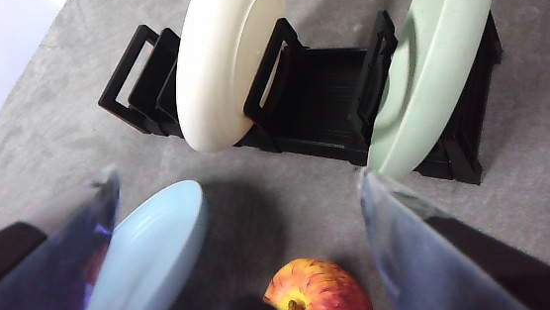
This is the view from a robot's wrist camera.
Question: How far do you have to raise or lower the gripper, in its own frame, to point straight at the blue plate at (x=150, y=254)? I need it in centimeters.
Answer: The up/down move of the end effector in its own frame that lines it up with the blue plate at (x=150, y=254) is 18.9 centimeters down.

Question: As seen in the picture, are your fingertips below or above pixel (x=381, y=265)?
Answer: In the picture, the fingertips are above pixel (x=381, y=265).

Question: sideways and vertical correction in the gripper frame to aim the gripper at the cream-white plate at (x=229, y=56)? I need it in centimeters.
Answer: The gripper should go 0.9 centimeters to the left and 2.2 centimeters down.

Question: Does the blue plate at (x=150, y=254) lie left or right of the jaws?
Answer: Left for the blue plate at (x=150, y=254).

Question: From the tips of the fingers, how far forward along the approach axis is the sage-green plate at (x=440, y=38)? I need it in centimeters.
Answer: I'd say 9.3 centimeters.

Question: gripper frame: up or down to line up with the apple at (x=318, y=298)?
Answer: To aim directly at the apple at (x=318, y=298), the end effector must shift, in its own frame, down.

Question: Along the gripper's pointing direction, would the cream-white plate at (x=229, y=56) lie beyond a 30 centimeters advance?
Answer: no

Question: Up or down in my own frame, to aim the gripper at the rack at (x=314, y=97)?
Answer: To aim directly at the rack at (x=314, y=97), the end effector must shift, in its own frame, down.

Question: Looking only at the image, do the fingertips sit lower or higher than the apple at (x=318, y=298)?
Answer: The fingertips are higher in the image.

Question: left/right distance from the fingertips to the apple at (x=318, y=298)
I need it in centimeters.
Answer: That's 5.0 centimeters to the right.

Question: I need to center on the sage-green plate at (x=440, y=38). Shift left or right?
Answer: Confirmed: right.

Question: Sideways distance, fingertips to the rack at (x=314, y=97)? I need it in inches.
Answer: Roughly 2.9 inches to the right.

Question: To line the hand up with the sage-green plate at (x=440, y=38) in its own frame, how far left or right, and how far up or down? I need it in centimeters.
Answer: In the gripper frame, pointing the fingers straight at the sage-green plate at (x=440, y=38) calls for a shift of 9.5 centimeters to the right and 2.1 centimeters up.

